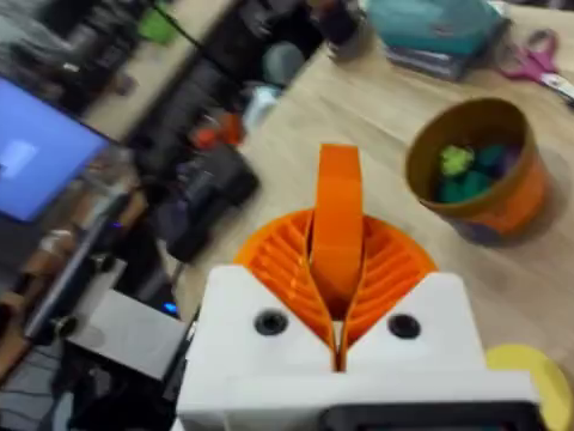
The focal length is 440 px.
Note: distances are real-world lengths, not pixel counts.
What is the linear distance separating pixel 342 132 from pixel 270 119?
0.285 metres

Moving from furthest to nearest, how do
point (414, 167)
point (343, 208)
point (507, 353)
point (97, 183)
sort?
point (97, 183)
point (414, 167)
point (507, 353)
point (343, 208)

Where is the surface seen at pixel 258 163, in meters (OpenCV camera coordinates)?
(-0.061, -0.116, 0.975)

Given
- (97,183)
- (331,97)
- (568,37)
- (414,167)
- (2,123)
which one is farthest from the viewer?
(97,183)

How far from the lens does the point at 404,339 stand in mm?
104

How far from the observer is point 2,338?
173.5 cm

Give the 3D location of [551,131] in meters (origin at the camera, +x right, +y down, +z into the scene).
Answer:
(0.329, -0.105, 0.517)

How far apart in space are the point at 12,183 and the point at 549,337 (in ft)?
5.690

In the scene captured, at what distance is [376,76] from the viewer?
85.4cm

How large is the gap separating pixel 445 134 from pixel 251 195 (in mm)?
486

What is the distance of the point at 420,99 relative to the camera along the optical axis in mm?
719

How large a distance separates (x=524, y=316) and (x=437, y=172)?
0.627 ft

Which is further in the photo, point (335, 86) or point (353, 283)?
point (335, 86)

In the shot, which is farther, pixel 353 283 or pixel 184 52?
pixel 184 52

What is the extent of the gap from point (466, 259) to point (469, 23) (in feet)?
1.128

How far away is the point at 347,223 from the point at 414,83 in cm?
69.1

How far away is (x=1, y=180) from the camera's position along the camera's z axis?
1605mm

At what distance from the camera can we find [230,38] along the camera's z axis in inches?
94.58

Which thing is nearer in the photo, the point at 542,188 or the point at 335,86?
the point at 542,188

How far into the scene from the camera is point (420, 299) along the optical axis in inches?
4.66

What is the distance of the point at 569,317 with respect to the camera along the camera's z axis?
39.4cm

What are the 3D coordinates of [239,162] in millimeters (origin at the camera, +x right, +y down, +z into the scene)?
(-93, -107, 883)

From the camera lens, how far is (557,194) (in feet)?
1.537
